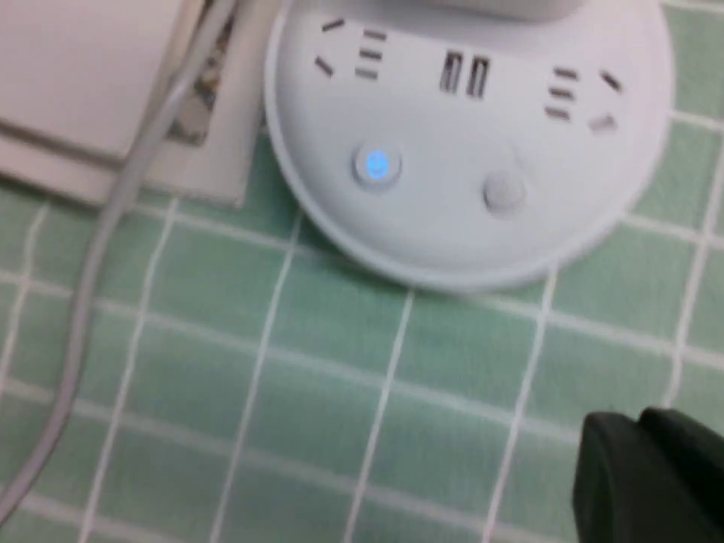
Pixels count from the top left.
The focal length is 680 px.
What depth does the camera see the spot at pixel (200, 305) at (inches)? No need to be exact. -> 10 in or so.
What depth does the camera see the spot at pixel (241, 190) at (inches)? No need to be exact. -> 10 in or so.
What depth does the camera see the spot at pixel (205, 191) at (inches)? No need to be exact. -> 10 in or so.
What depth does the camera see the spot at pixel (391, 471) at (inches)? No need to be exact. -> 10 in or so.
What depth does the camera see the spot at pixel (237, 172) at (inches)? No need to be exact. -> 10 in or so.
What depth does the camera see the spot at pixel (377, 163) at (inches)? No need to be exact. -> 9 in or so.
